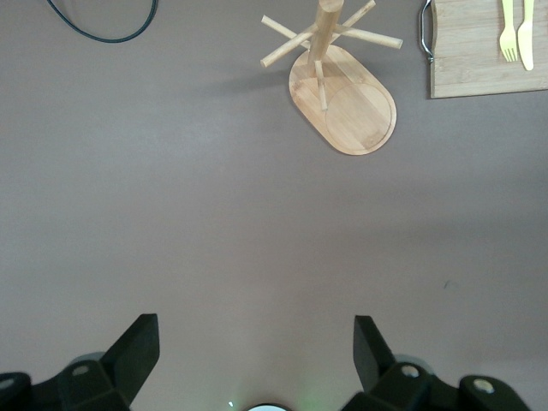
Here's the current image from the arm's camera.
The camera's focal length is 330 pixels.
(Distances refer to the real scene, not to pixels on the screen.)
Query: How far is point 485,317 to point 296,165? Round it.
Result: They're about 49 cm apart.
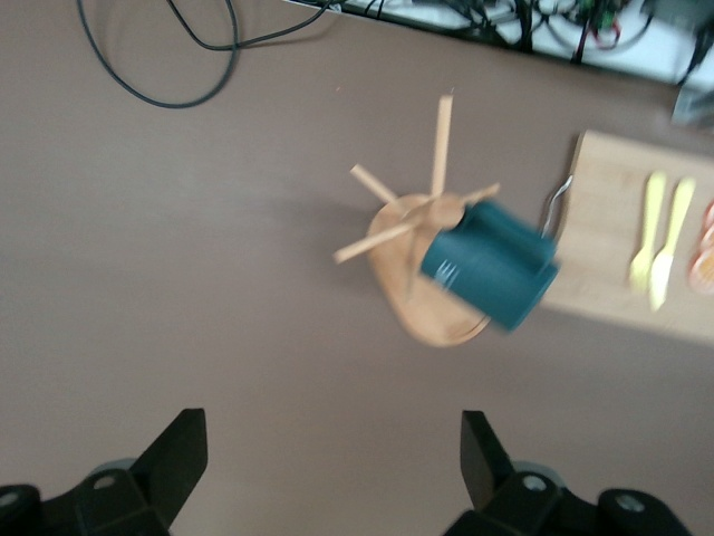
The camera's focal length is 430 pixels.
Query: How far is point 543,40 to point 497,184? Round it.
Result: They're about 21 cm apart.
